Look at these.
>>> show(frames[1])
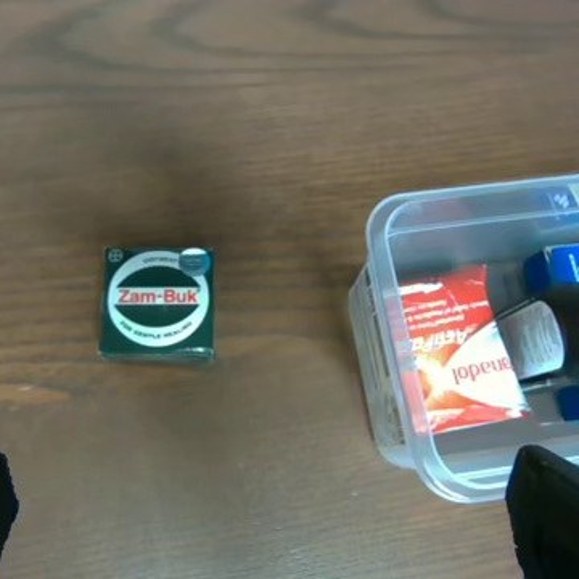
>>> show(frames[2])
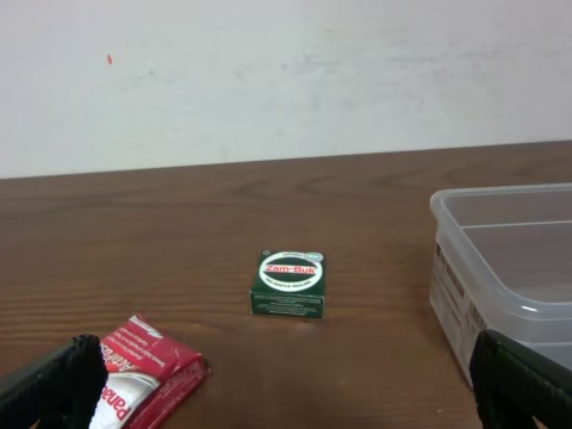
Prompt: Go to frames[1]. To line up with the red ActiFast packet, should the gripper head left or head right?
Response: Right

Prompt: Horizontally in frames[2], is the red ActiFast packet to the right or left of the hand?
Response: Left

